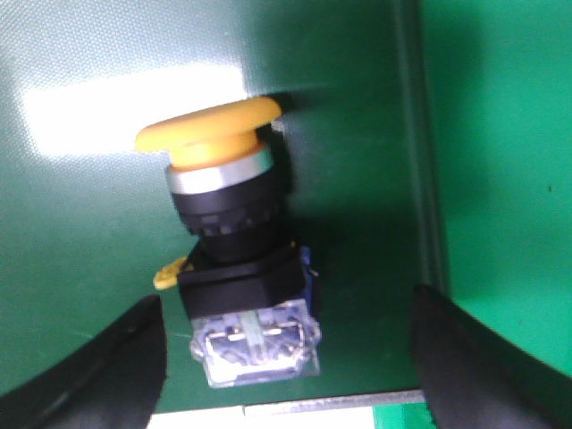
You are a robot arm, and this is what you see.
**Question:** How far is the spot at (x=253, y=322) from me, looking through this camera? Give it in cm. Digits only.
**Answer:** 12.2

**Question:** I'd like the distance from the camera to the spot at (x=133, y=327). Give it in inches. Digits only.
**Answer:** 3.7

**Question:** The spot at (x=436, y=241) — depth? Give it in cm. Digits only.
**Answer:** 14.3

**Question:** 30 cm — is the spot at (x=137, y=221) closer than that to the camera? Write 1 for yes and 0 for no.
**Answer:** 1

